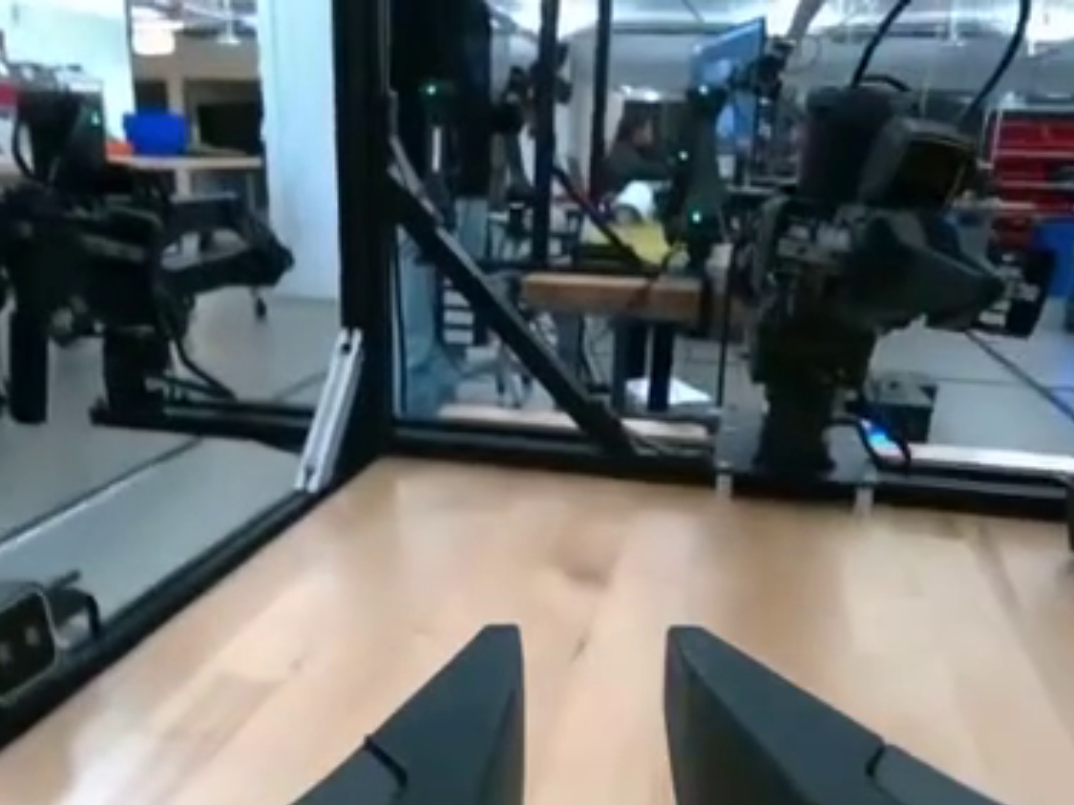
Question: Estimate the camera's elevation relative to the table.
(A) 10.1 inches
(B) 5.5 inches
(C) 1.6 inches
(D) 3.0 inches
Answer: (A) 10.1 inches

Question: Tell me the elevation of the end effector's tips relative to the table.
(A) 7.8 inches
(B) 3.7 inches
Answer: (A) 7.8 inches

